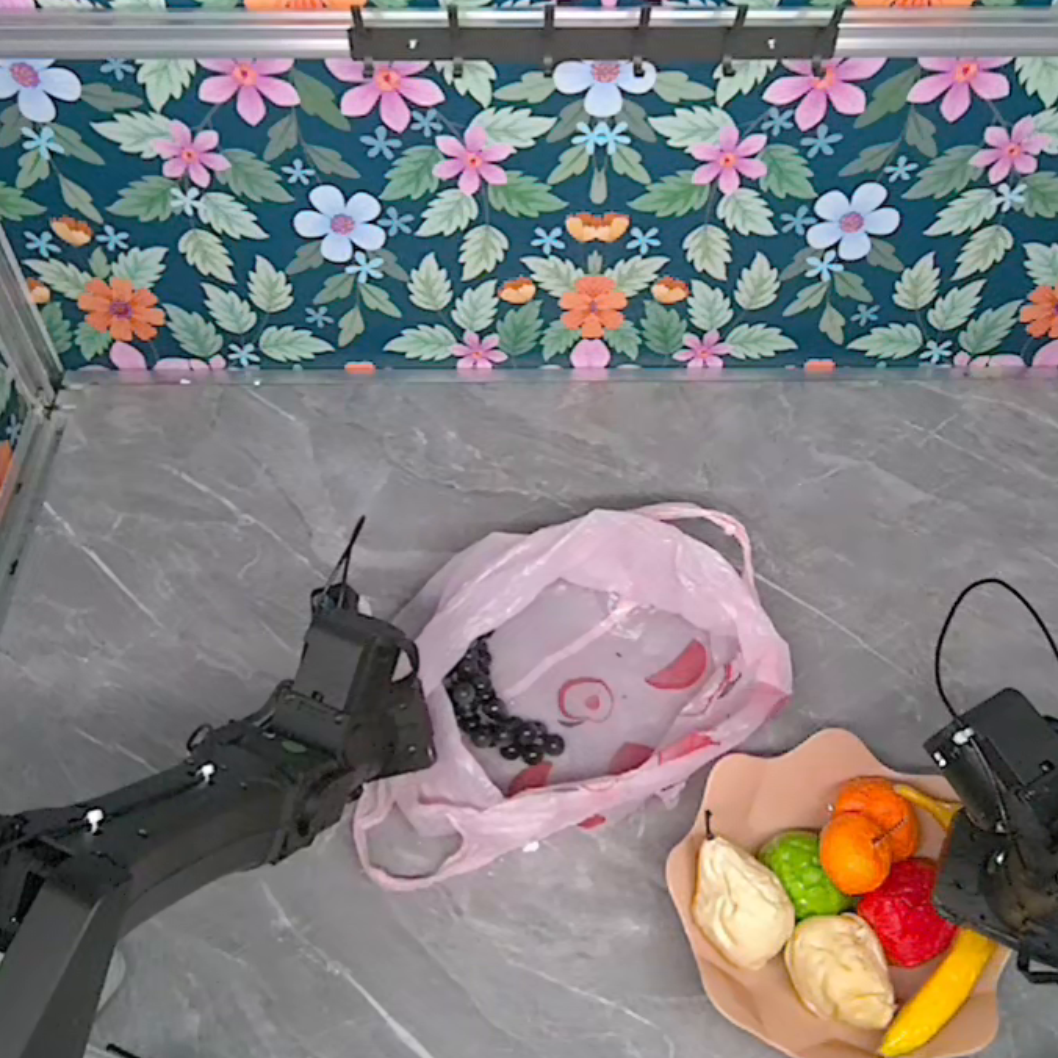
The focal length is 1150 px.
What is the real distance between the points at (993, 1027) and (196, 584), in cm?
74.4
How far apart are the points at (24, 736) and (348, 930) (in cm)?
33.3
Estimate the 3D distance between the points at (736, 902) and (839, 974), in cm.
8.2
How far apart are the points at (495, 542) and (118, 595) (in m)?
0.367
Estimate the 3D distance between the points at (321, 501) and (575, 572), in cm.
31.1
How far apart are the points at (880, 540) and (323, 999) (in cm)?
64.1
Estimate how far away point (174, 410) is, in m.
1.218
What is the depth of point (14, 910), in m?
0.494
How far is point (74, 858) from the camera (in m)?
0.485
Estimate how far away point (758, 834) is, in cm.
89.3
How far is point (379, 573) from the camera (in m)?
1.070
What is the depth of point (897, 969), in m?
0.806
